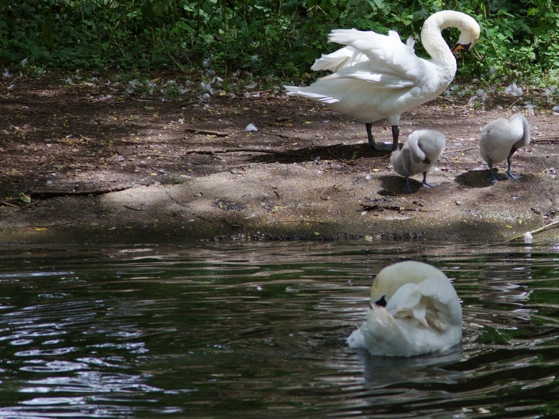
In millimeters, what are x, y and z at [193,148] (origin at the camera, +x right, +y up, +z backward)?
(-819, 586, -16132)

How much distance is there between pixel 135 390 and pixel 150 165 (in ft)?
31.1

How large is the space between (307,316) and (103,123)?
32.7 feet

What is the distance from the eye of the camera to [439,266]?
10.2 m

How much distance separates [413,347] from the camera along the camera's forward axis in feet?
21.9

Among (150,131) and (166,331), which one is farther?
(150,131)

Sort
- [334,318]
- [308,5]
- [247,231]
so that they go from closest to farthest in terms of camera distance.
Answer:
[334,318] < [247,231] < [308,5]

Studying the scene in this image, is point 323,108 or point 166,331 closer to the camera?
point 166,331

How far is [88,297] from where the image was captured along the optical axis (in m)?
8.63

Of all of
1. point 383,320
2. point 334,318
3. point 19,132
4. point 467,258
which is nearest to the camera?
point 383,320

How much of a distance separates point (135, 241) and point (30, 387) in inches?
257

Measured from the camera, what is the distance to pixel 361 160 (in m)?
15.3

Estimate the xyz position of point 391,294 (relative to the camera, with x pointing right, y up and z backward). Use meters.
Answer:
(0.46, -0.35, -7.04)

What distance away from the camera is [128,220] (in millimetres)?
13120

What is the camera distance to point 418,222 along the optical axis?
1279 cm

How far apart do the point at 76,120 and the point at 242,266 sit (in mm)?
7645

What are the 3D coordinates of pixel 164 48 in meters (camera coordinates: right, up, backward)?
(-1.52, 2.13, -22.30)

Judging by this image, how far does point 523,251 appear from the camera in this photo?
11.1m

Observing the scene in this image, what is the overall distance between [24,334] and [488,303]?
2337 mm

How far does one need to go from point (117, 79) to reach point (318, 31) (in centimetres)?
266

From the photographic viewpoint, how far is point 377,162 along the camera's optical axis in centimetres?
1507

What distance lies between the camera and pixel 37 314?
25.8ft
